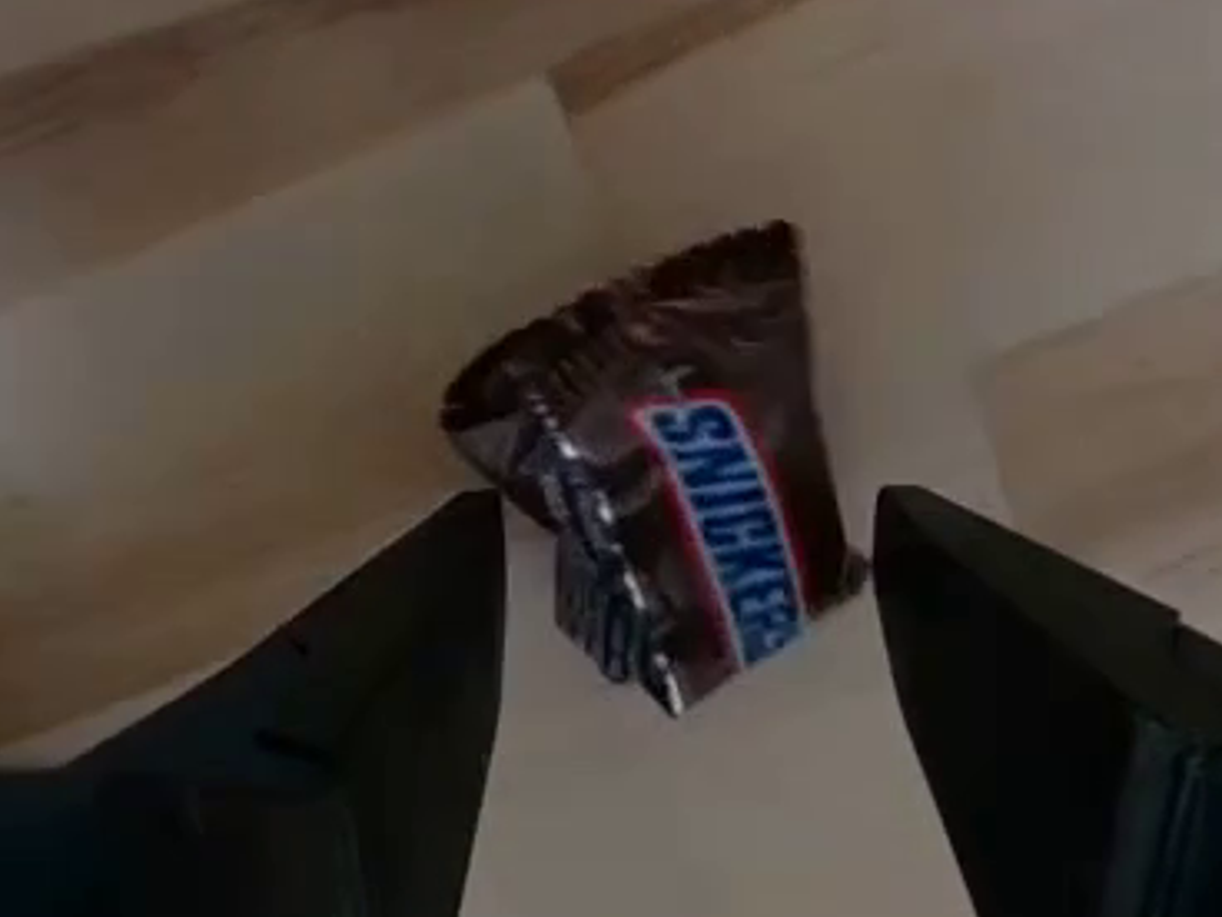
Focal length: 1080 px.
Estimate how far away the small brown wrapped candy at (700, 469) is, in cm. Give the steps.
True size: about 3.9 cm
Endpoints: (594, 289), (797, 632)
Size in pixels = sqrt((797 - 594)^2 + (632 - 289)^2) = 399 px
Distance = focal length * true size / size in pixels = 1080 * 3.9 / 399 = 10.6 cm
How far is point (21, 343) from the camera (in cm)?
10.9
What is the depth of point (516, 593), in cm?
12.4
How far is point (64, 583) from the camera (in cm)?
11.9
